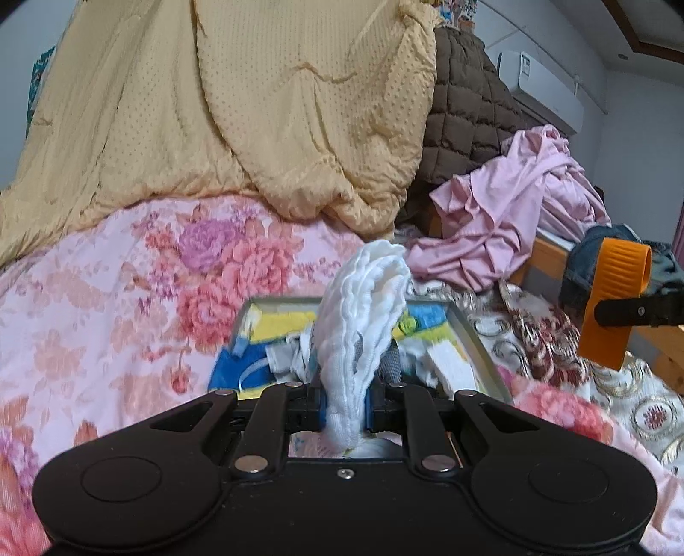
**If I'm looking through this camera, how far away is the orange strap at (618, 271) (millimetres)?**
154 mm

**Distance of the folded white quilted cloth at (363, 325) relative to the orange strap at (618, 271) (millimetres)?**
178 mm

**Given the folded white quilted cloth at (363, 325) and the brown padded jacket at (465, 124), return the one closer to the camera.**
The folded white quilted cloth

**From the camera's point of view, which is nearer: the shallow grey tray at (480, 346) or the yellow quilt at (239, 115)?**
The shallow grey tray

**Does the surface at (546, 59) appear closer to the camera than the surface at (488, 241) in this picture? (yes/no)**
No

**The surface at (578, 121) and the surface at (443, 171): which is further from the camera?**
The surface at (578, 121)

